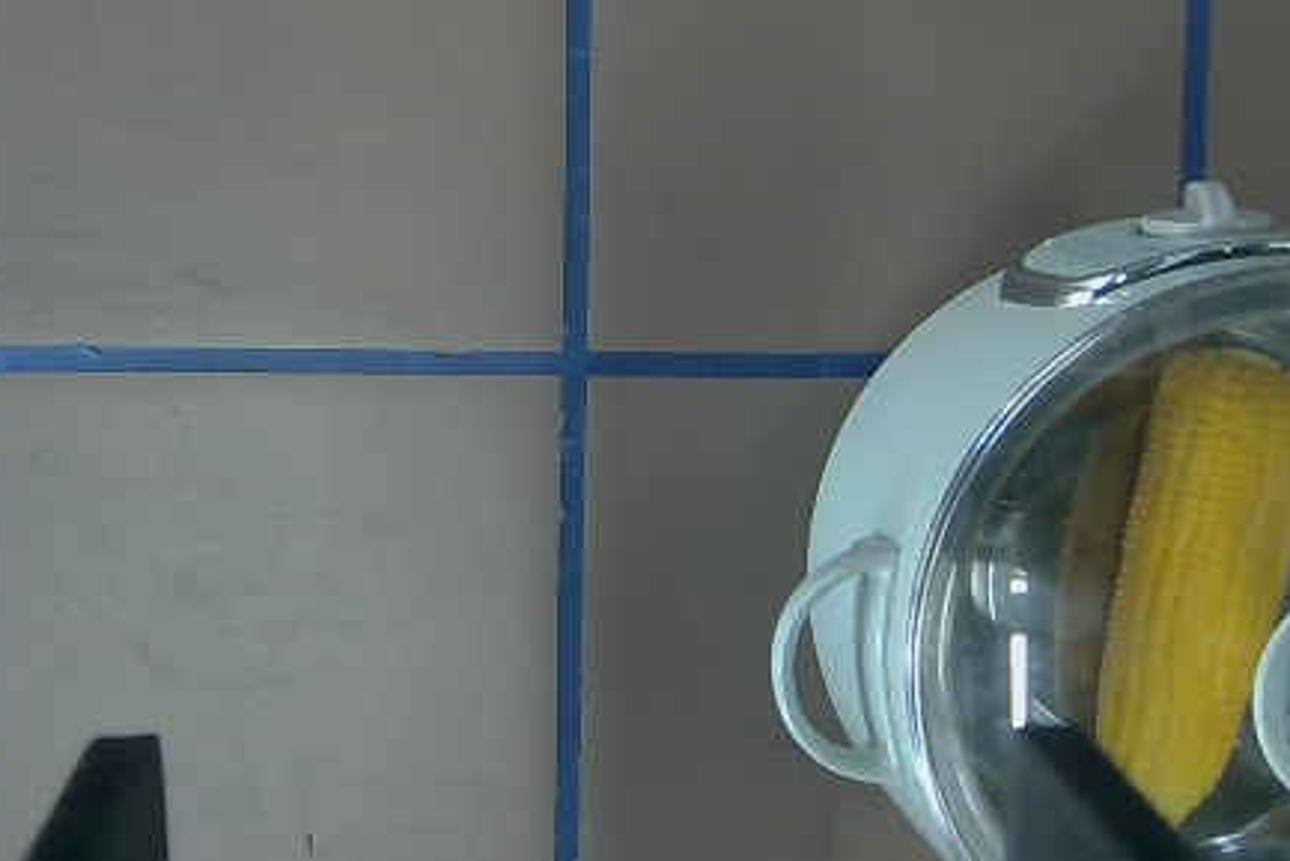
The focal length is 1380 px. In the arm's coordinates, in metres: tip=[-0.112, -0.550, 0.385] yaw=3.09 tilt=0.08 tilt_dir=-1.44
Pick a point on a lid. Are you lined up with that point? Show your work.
Lid: at (1032, 621)
Where the gripper would land: (513, 383)
Gap right in the image: about 0.191 m
Gap up in the image: about -0.084 m
Image right, in the arm's axes = (cos(yaw), sin(yaw)) = (cos(3.09), sin(3.09)) = (-0.999, 0.052)
Image up, in the arm's axes = (-sin(yaw), cos(yaw)) = (-0.052, -0.999)
Move = gap right * image right + gap up * image up = 0.191 * (-0.999, 0.052) + (-0.084) * (-0.052, -0.999) = (-0.186, 0.094) m
New position = tip + move = (-0.112, -0.550) + (-0.186, 0.094) = (-0.298, -0.456) m
Length of the move = sqrt((-0.186)^2 + 0.094^2) = 0.208 m
Lined up (within 0.02 m)? 0.208 >= 0.02, so no
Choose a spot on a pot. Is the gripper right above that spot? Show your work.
Pot: at (945, 612)
Where the gripper would land: (513, 383)
Gap right in the image: about 0.127 m
Gap up in the image: about -0.055 m
Image right, in the arm's axes = (cos(yaw), sin(yaw)) = (cos(3.09), sin(3.09)) = (-0.999, 0.052)
Image up, in the arm's axes = (-sin(yaw), cos(yaw)) = (-0.052, -0.999)
Move = gap right * image right + gap up * image up = 0.127 * (-0.999, 0.052) + (-0.055) * (-0.052, -0.999) = (-0.124, 0.062) m
New position = tip + move = (-0.112, -0.550) + (-0.124, 0.062) = (-0.236, -0.488) m
Length of the move = sqrt((-0.124)^2 + 0.062^2) = 0.139 m
Lined up (within 0.02 m)? 0.139 >= 0.02, so no
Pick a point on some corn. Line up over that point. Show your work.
Corn: at (1217, 513)
Where the gripper would land: (513, 383)
Gap right in the image: about 0.228 m
Gap up in the image: about -0.033 m
Image right, in the arm's axes = (cos(yaw), sin(yaw)) = (cos(3.09), sin(3.09)) = (-0.999, 0.052)
Image up, in the arm's axes = (-sin(yaw), cos(yaw)) = (-0.052, -0.999)
Move = gap right * image right + gap up * image up = 0.228 * (-0.999, 0.052) + (-0.033) * (-0.052, -0.999) = (-0.226, 0.045) m
New position = tip + move = (-0.112, -0.550) + (-0.226, 0.045) = (-0.338, -0.505) m
Length of the move = sqrt((-0.226)^2 + 0.045^2) = 0.230 m
Lined up before the move (within 0.02 m)? 0.230 >= 0.02, so no
